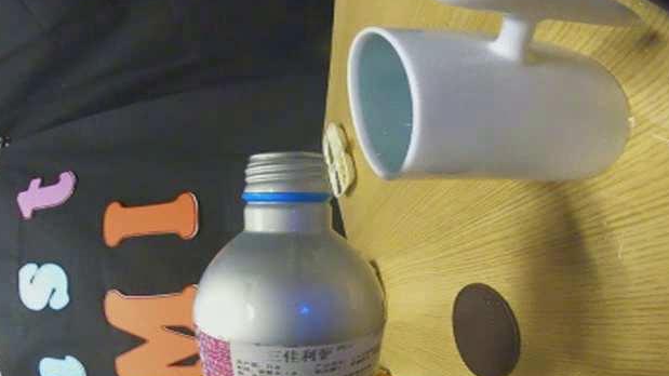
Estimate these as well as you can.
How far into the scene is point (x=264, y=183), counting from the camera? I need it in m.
~0.102 meters.
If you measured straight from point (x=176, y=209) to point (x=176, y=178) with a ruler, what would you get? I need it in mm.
~105 millimeters.
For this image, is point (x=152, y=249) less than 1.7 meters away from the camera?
Yes.
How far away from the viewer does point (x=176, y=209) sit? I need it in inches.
~36.3 inches.
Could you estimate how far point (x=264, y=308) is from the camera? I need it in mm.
~86 millimeters.
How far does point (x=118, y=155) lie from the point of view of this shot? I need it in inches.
~36.0 inches.
